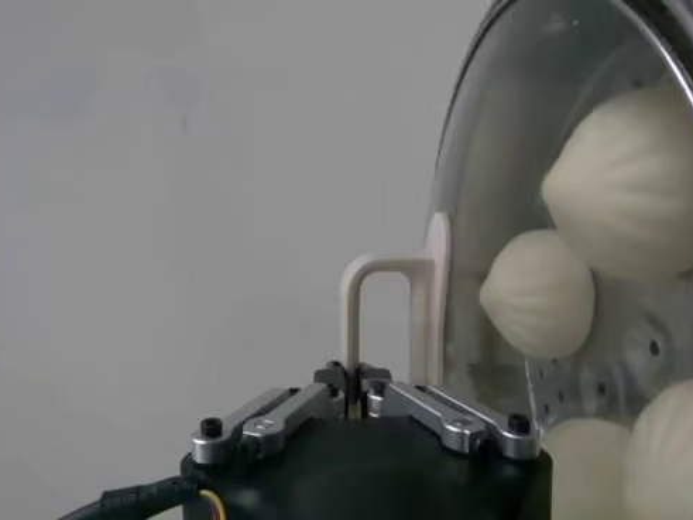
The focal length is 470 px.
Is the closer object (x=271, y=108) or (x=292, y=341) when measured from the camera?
(x=271, y=108)

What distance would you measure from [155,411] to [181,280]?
159mm

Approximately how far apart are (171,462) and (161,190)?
32.1cm

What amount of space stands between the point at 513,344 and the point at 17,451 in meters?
0.560

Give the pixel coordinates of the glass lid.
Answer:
(604, 157)

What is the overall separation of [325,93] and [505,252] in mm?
284

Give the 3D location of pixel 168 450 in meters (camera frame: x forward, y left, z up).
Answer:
(0.535, 0.211, -0.224)

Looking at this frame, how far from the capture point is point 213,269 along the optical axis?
50.1 centimetres

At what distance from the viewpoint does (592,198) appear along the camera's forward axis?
7.24 inches

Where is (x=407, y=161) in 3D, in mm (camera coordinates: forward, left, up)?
(498, -64, 104)

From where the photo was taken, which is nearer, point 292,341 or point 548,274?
point 548,274

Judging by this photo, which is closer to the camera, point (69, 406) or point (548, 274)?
point (548, 274)

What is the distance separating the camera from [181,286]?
0.500 m

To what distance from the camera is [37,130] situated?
1.507ft

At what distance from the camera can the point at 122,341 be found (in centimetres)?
50.4

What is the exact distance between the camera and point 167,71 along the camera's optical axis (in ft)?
1.524

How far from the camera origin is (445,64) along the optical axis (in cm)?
48.6

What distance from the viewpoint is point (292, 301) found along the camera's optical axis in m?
0.516
